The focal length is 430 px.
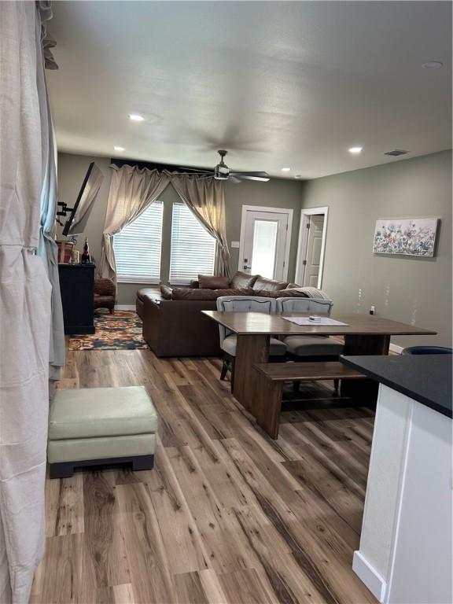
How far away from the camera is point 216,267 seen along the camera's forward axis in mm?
8555

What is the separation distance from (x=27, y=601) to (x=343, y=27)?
3.24 meters

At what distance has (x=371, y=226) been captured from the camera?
6.69 meters

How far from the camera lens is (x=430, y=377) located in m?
1.63

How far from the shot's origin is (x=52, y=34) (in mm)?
2969

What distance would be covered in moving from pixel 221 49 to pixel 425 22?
1295 millimetres

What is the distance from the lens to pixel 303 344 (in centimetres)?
402

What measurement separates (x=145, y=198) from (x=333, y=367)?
5454 mm

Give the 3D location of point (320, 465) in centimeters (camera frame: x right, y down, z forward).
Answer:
(61, 105, 276)

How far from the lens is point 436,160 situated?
216 inches

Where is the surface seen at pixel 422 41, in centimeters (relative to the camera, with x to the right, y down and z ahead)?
(122, -162, 266)

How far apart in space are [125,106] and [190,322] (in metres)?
2.39

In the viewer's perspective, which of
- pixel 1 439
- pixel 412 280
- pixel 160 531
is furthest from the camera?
pixel 412 280

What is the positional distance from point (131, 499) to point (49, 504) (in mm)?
409

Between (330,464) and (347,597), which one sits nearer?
(347,597)

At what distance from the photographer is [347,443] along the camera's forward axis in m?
3.12

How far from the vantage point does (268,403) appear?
3.15 meters

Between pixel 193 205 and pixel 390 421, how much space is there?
7.01 metres

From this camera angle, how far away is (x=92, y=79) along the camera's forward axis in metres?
3.75

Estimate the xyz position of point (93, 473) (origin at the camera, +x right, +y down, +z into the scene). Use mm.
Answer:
(-776, 1001, 2510)

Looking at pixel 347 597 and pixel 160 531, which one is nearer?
pixel 347 597

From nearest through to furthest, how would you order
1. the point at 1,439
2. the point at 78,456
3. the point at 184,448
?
the point at 1,439 → the point at 78,456 → the point at 184,448

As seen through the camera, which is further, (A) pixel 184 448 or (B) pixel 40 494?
(A) pixel 184 448
